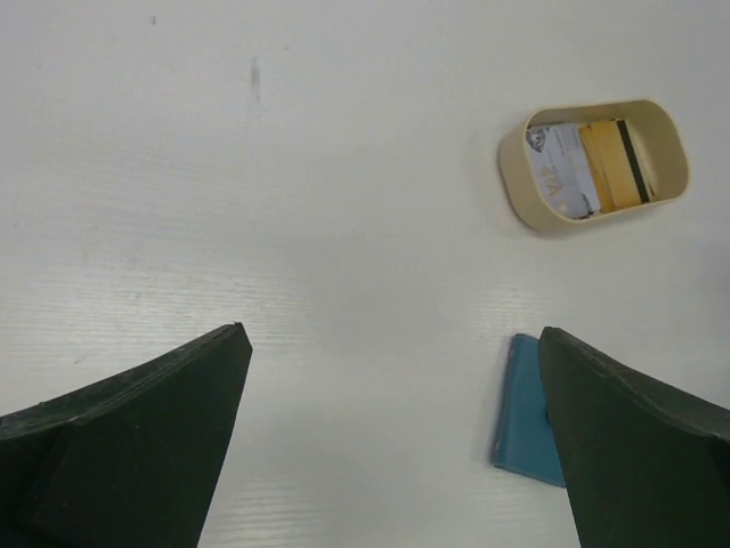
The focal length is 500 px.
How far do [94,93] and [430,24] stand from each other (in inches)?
10.59

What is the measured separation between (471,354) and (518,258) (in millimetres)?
95

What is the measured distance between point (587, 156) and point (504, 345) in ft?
0.643

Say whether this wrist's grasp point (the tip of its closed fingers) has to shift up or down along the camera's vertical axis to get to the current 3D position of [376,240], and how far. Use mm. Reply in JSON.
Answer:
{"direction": "up", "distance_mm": 44}

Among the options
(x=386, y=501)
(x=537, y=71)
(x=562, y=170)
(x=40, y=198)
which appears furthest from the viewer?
(x=537, y=71)

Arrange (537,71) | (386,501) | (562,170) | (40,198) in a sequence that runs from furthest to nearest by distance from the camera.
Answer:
(537,71) > (562,170) > (386,501) > (40,198)

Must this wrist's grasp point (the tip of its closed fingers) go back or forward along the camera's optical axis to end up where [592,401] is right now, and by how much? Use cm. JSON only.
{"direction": "back", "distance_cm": 4.9}

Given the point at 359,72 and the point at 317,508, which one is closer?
the point at 317,508

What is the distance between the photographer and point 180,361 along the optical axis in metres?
0.113

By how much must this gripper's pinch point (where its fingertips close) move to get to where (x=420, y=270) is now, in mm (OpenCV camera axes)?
(34, -21, 233)

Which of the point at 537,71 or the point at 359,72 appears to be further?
the point at 537,71

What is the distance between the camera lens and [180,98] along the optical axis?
0.349 metres

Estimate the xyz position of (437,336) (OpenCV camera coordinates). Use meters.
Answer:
(0.056, 0.048, 0.376)

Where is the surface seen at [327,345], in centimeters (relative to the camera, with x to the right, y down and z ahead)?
(-2.5, 5.0, 34.9)

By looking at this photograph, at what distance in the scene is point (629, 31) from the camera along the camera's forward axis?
0.511 m

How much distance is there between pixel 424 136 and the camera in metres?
0.405

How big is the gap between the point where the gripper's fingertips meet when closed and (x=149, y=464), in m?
0.074

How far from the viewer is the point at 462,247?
39.7 centimetres

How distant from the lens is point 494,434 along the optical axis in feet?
1.230

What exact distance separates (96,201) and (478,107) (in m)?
0.303

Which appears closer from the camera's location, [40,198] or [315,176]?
[40,198]

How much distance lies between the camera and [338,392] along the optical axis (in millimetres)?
345

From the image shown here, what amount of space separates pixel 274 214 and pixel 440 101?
0.176m

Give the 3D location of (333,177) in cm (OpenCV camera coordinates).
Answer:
(-2.2, -7.2, 37.3)

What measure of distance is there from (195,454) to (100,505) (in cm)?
3.4

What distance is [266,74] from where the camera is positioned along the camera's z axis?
0.371 m

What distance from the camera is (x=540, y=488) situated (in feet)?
1.239
